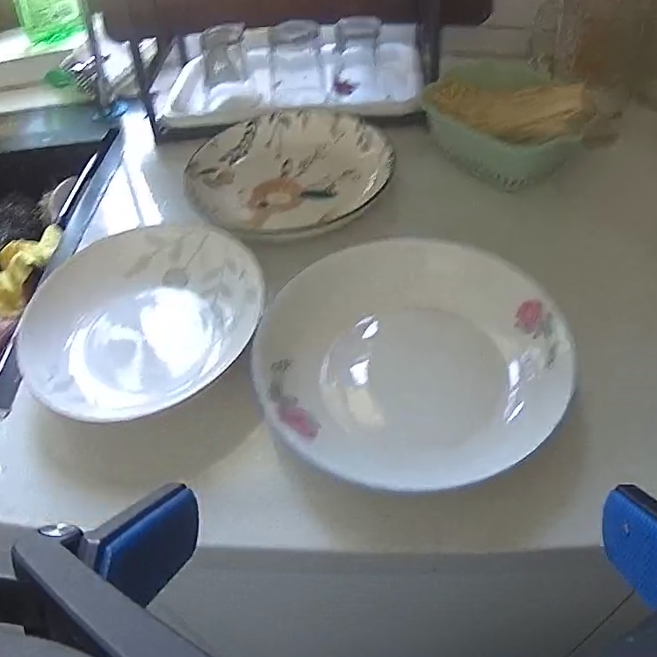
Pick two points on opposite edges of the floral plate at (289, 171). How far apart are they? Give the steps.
True size ≈ 18.6 cm
Edge pixels: (185, 184), (394, 165)
Size in the image = sqrt((394 - 185)^2 + (184 - 165)^2) = 210 px
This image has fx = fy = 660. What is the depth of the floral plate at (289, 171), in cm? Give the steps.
Distance from the camera = focal length * true size / size in the image = 660 * 18.6 / 210 = 58.5 cm
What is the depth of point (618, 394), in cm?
43.8
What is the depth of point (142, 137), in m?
0.648
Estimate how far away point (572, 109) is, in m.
0.519
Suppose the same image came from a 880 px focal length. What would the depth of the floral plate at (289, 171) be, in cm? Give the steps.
Distance from the camera = focal length * true size / size in the image = 880 * 18.6 / 210 = 77.9 cm
